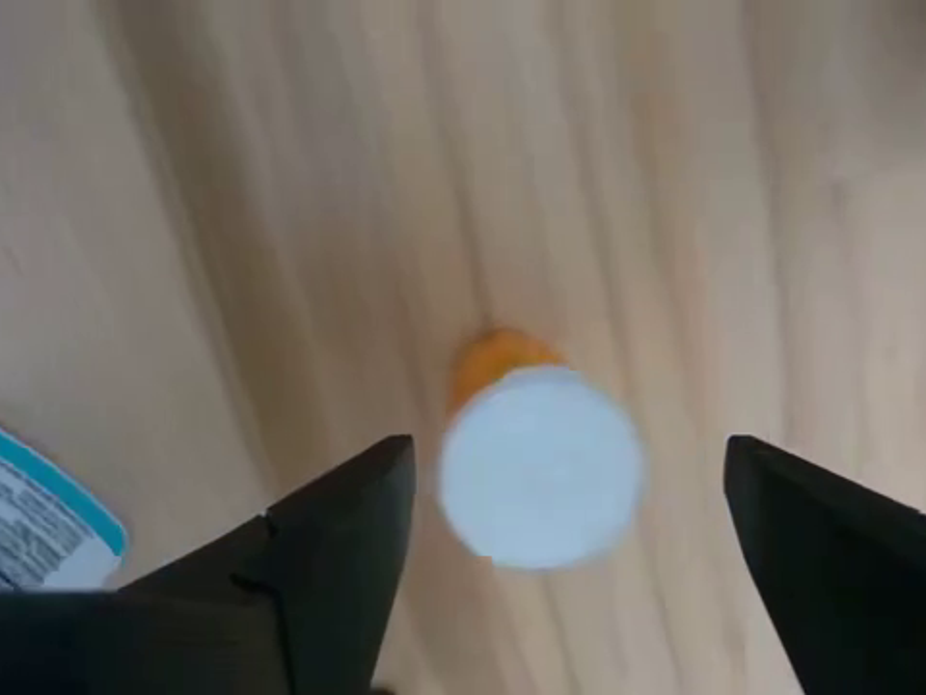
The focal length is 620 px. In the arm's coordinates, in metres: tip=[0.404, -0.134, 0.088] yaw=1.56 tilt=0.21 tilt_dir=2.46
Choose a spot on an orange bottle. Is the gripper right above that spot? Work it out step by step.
Orange bottle: at (539, 464)
Going straight down, the gripper lands at: (554, 414)
Offset right in the image ≈ -0.004 m
Offset up in the image ≈ -0.012 m
Image right, in the arm's axes = (cos(yaw), sin(yaw)) = (cos(1.56), sin(1.56)) = (0.011, 1.000)
Image up, in the arm's axes = (-sin(yaw), cos(yaw)) = (-1.000, 0.011)
Move = offset right × image right + offset up × image up = -0.004 × (0.011, 1.000) + (-0.012) × (-1.000, 0.011) = (0.012, -0.004) m
Goal = tip + move = (0.404, -0.134) + (0.012, -0.004) = (0.416, -0.138) m
Length of the move = √(0.012² + (-0.004)²) = 0.013 m
Lined up (within 0.02 m)? 0.013 < 0.02, so yes
